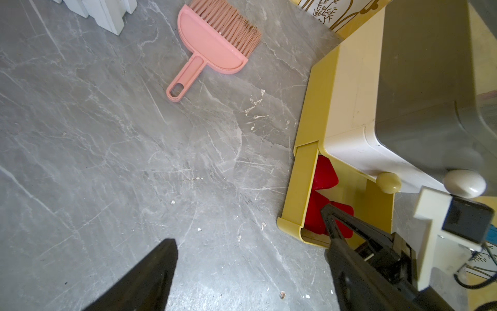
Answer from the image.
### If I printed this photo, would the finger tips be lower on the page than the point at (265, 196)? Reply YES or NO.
YES

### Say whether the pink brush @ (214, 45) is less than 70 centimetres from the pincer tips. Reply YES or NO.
YES

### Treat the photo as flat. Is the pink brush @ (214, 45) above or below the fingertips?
above

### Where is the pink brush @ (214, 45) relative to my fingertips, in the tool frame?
left 5.7 centimetres, up 10.3 centimetres and forward 26.0 centimetres

